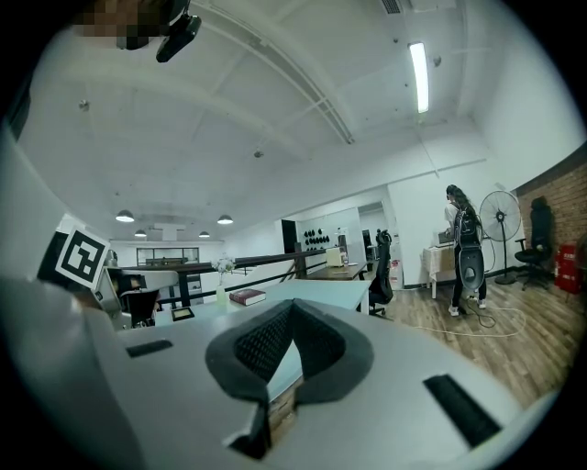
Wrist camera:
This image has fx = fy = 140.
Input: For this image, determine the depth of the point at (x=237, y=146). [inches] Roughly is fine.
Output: 104 in.
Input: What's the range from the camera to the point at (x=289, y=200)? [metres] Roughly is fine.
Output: 3.75 m.
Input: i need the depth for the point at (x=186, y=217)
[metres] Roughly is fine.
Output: 4.85 m.
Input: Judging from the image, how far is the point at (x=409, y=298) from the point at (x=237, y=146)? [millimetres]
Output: 4344 mm.
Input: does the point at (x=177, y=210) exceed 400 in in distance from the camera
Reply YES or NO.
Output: NO.
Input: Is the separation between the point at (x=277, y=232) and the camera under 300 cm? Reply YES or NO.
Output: NO.
